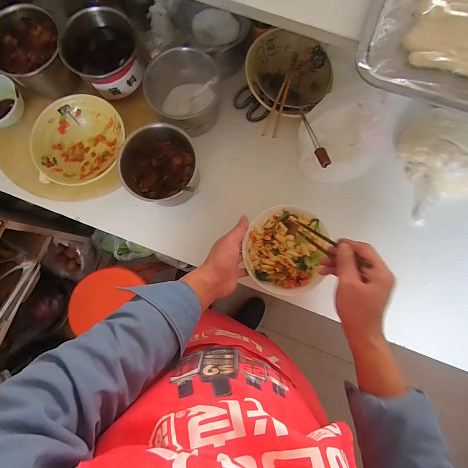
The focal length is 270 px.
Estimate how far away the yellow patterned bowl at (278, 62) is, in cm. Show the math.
Edges: (288, 31), (288, 117)
Physical size ≈ 19.0 cm
Size in the image = 117 - 31 = 86 px
Depth = focal length · physical size / size in the image = 270 · 19.0 / 86 = 59.7 cm
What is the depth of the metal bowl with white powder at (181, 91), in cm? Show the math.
Edges: (190, 47), (190, 136)
Physical size ≈ 19.2 cm
Size in the image = 136 - 47 = 89 px
Depth = focal length · physical size / size in the image = 270 · 19.2 / 89 = 58.2 cm
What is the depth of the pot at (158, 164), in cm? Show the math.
Edges: (161, 122), (161, 206)
Physical size ≈ 17.8 cm
Size in the image = 206 - 122 = 84 px
Depth = focal length · physical size / size in the image = 270 · 17.8 / 84 = 57.2 cm
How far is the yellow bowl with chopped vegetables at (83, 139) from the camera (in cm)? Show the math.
Edges: (29, 139), (124, 139)
Physical size ≈ 20.4 cm
Size in the image = 124 - 29 = 95 px
Depth = focal length · physical size / size in the image = 270 · 20.4 / 95 = 58.0 cm
